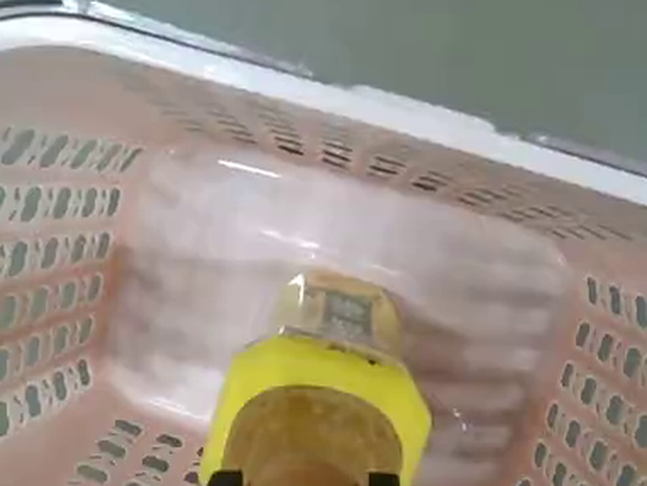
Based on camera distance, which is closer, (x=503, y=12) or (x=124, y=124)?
(x=124, y=124)

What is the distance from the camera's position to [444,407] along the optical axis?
0.350 meters

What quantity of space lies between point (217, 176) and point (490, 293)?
0.153m

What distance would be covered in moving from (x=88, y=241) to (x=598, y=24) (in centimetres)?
27.3

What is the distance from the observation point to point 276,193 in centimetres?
34.0

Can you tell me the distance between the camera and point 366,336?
22.6cm

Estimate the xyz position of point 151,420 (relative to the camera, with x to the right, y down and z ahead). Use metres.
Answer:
(-0.092, 0.095, 0.346)

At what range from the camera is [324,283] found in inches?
12.48

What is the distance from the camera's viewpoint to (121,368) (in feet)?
1.147

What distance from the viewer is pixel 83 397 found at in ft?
1.073

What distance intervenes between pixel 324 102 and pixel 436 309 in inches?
7.56

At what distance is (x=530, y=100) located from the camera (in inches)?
13.40

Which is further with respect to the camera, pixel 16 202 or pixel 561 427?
pixel 561 427

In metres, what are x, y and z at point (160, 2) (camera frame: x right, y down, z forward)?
(-0.082, -0.120, 0.340)

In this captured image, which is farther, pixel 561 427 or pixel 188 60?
pixel 561 427

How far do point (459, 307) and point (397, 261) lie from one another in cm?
4.1

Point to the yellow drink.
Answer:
[314, 422]

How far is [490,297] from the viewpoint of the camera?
0.342 meters
